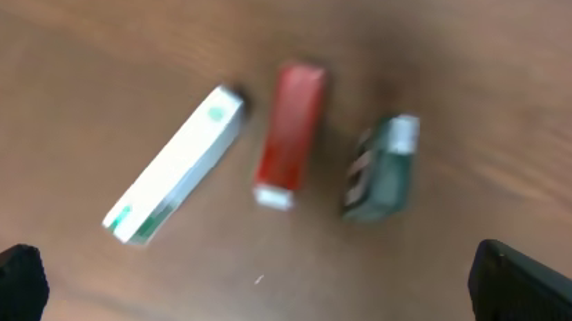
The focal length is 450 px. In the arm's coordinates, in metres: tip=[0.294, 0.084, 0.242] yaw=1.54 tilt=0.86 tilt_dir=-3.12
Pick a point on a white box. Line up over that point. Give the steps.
White box: pixel (174, 165)
Spot straight below the gripper: (262, 288)
Error right in the image ≈ -0.060 m
Error up in the image ≈ 0.078 m
Image right, in the arm's axes = (cos(yaw), sin(yaw)) = (cos(1.54), sin(1.54)) = (0.031, 1.000)
Image up, in the arm's axes = (-sin(yaw), cos(yaw)) = (-1.000, 0.031)
Move = error right × image right + error up × image up = -0.060 × (0.031, 1.000) + 0.078 × (-1.000, 0.031) = (-0.080, -0.058) m
Target = tip + move = (0.294, 0.084) + (-0.080, -0.058) = (0.214, 0.026) m
Distance to move = √((-0.080)² + (-0.058)²) = 0.099 m
Lined up already (within 0.02 m)? 0.099 ≥ 0.02, so no
